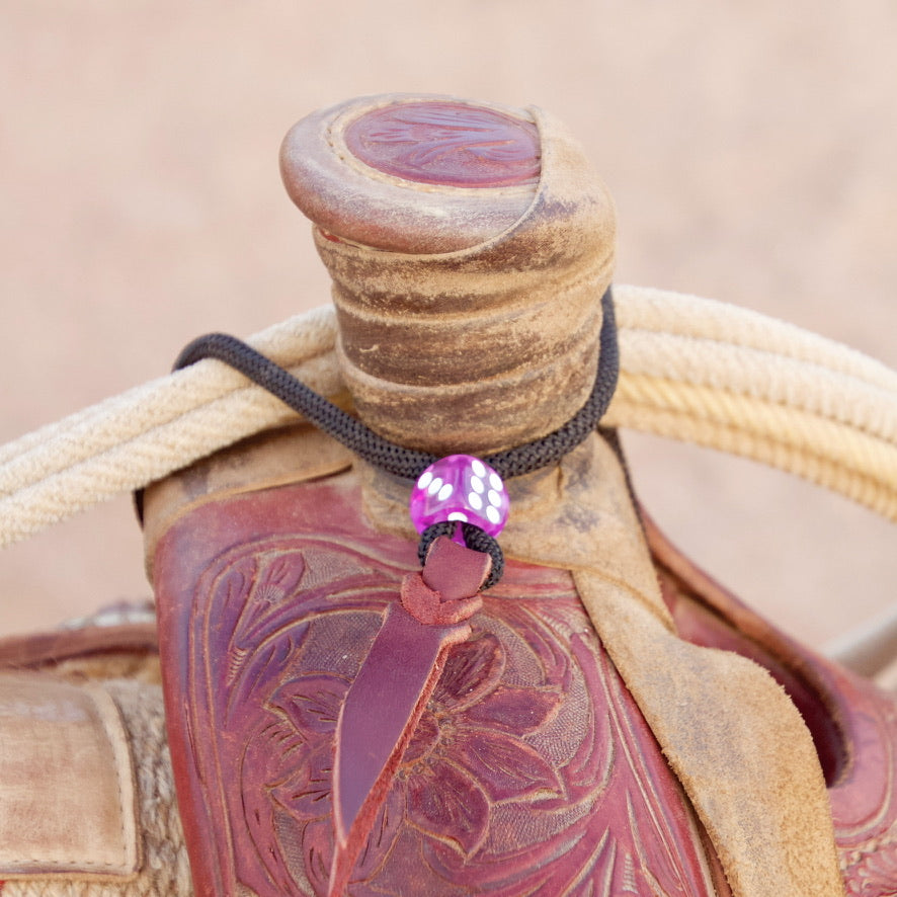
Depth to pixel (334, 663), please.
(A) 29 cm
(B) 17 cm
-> (A)
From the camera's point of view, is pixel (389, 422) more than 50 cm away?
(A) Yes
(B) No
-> (B)
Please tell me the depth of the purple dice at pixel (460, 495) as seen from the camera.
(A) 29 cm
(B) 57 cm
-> (A)
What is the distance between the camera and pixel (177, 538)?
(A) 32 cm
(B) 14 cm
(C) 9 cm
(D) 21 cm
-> (A)
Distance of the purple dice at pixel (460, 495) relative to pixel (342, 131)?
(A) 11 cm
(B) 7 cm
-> (B)
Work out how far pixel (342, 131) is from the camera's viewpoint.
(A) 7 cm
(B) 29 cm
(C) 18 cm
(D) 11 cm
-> (B)
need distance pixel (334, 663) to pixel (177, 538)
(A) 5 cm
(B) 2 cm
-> (A)
